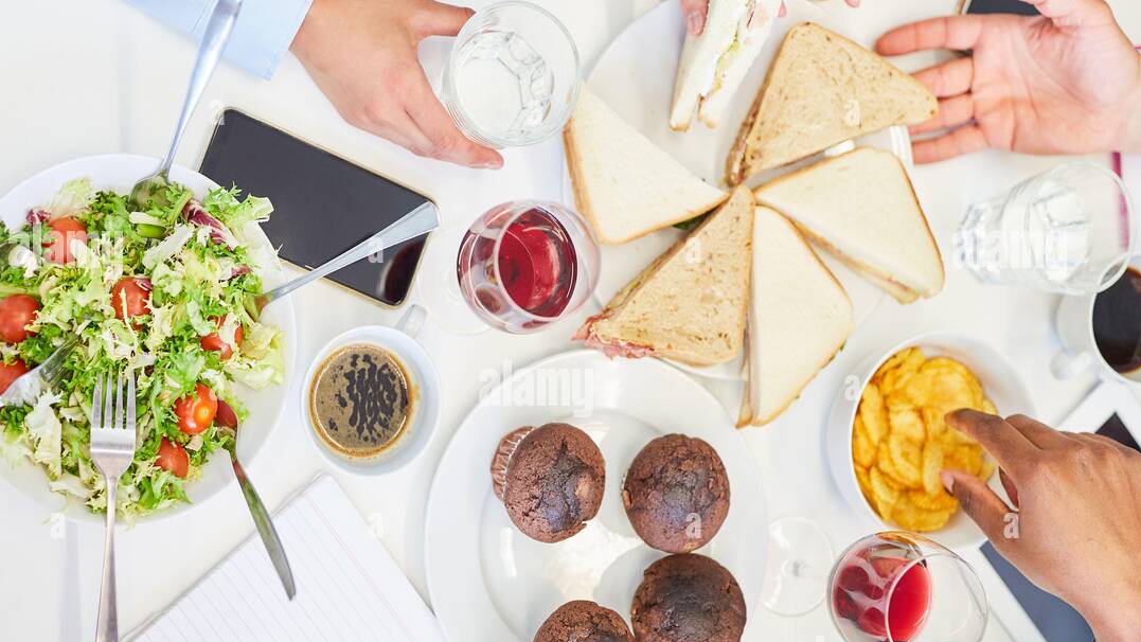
Work out how far the white dessert plate @ (606, 550) is from the camera's viewpoint. No need to be exact. Spell it out.
Answer: Eight hundred thirty-eight millimetres.
What's the z-distance of the silver fork @ (110, 466) from the camera? No need to be exact. Spell it out.
Answer: Seven hundred twelve millimetres.
600 millimetres — is the white ceramic dish @ (701, 144) closer than that to the camera?
Answer: No.
depth of the spot at pixel (165, 263)
No need to be exact. Spell it out.
Answer: Seven hundred twenty-four millimetres.
how far away is the spot at pixel (786, 439) from the camera in this shot
No need to be exact. Spell it out.
Answer: Eight hundred fifty-eight millimetres.
Tell me the distance from the viewpoint to the spot at pixel (1014, 132). No need to be exact. Spell it out.
Answer: Eight hundred seventy-six millimetres.
What's the camera's distance to the spot at pixel (5, 119)? No need to be exact. Spell it out.
Answer: Seven hundred sixty-eight millimetres.
I'd like to know the distance between the white dessert plate @ (606, 550) and the silver fork @ (110, 466). No need to be exact. Spell it out.
Answer: Three hundred twenty millimetres.
